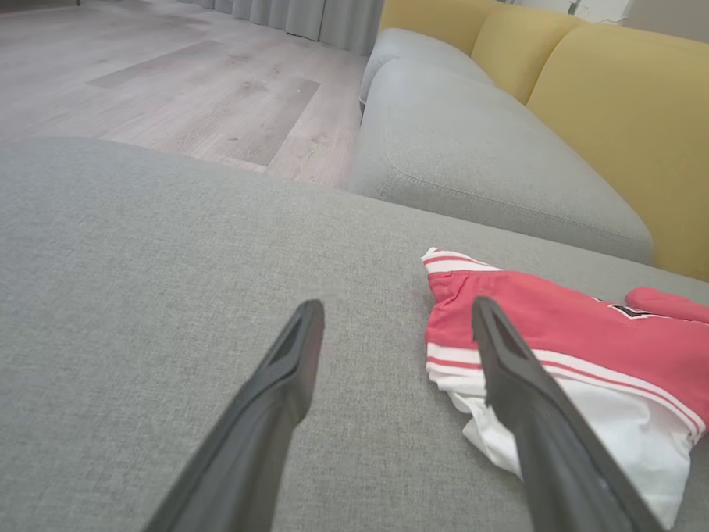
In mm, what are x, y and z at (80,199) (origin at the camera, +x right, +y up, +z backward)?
(-205, 50, -305)

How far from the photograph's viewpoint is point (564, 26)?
1.38 metres

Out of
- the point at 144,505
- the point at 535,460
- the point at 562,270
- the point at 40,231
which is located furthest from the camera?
the point at 562,270

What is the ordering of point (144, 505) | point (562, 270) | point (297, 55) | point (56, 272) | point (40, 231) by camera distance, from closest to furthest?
point (144, 505) → point (56, 272) → point (40, 231) → point (562, 270) → point (297, 55)

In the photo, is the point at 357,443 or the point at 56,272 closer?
the point at 357,443

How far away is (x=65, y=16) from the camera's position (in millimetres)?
2093

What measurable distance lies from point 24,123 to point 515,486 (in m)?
1.47

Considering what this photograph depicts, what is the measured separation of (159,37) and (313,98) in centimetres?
96.8

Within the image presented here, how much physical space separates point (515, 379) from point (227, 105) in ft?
5.74

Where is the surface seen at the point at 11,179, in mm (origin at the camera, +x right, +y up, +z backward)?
(-268, 68, -317)

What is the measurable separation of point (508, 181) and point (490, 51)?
5.919 ft

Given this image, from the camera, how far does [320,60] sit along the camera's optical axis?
2.77 meters

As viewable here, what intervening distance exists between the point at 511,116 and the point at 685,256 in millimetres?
592

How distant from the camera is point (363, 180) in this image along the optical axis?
67.0cm

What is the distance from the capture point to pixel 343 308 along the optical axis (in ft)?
0.83

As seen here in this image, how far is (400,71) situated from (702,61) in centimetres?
78.1

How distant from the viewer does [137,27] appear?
2271 mm

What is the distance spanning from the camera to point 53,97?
1.30 meters

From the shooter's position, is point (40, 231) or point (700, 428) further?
point (40, 231)

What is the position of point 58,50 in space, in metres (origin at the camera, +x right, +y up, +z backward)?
(-1.223, 0.893, -1.664)

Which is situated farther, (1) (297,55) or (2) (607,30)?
(1) (297,55)

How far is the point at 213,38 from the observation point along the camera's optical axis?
8.231 feet

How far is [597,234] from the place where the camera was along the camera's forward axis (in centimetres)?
62.1
